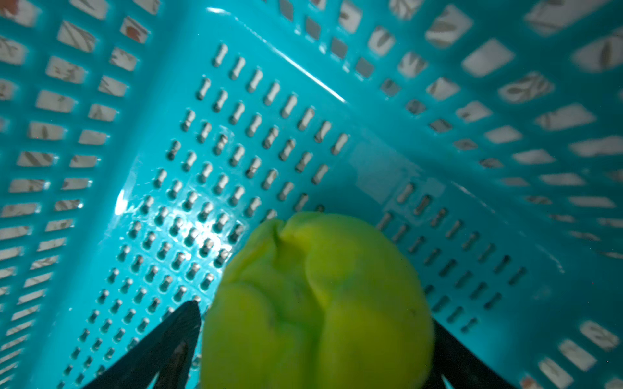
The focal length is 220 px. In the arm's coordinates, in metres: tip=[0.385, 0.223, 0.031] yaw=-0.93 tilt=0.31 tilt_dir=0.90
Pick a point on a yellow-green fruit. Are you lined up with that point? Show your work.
Yellow-green fruit: at (319, 315)
Going straight down, the gripper lands at: (300, 289)
Error right in the image: about 0.008 m
Error up in the image: about 0.025 m, after correcting for the viewing angle (in raw pixels, the point is below the landing spot)
Image right, in the arm's axes = (cos(yaw), sin(yaw)) = (cos(-0.93), sin(-0.93)) = (0.598, -0.802)
Image up, in the arm's axes = (-sin(yaw), cos(yaw)) = (0.802, 0.598)
Move = error right * image right + error up * image up = 0.008 * (0.598, -0.802) + 0.025 * (0.802, 0.598) = (0.025, 0.009) m
Target = tip + move = (0.385, 0.223) + (0.025, 0.009) = (0.410, 0.232) m
Length of the move = sqrt(0.025^2 + 0.009^2) = 0.027 m
Lined up (within 0.02 m)? 0.027 >= 0.02, so no
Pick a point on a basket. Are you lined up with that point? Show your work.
Basket: at (193, 119)
Going straight down, the gripper lands at: (300, 289)
Error right in the image: about -0.049 m
Error up in the image: about 0.079 m
Image right, in the arm's axes = (cos(yaw), sin(yaw)) = (cos(-0.93), sin(-0.93)) = (0.598, -0.802)
Image up, in the arm's axes = (-sin(yaw), cos(yaw)) = (0.802, 0.598)
Move = error right * image right + error up * image up = -0.049 * (0.598, -0.802) + 0.079 * (0.802, 0.598) = (0.034, 0.087) m
Target = tip + move = (0.385, 0.223) + (0.034, 0.087) = (0.419, 0.310) m
Length of the move = sqrt(0.034^2 + 0.087^2) = 0.093 m
Lined up (within 0.02 m)? 0.093 >= 0.02, so no
